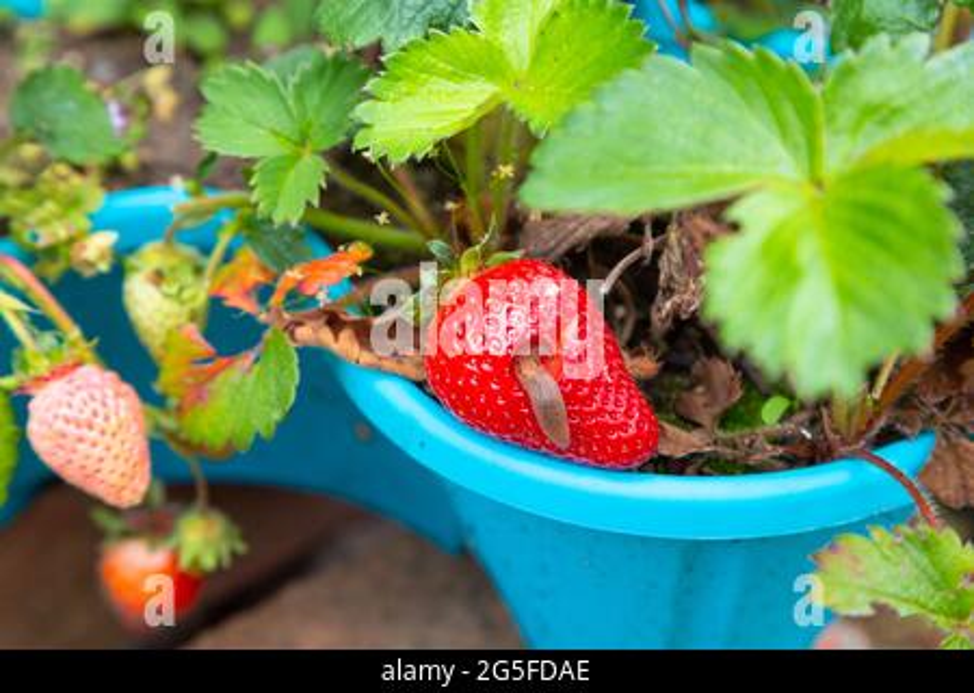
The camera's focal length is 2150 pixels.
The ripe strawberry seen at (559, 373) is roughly 0.031 m across.
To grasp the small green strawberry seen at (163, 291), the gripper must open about 0.018 m.
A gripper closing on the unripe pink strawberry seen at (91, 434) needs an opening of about 0.023 m.
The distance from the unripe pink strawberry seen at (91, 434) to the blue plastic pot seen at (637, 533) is 0.118 m.
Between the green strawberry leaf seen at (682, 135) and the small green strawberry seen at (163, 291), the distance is 0.149 m.
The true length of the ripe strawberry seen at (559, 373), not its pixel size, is 0.048 m.
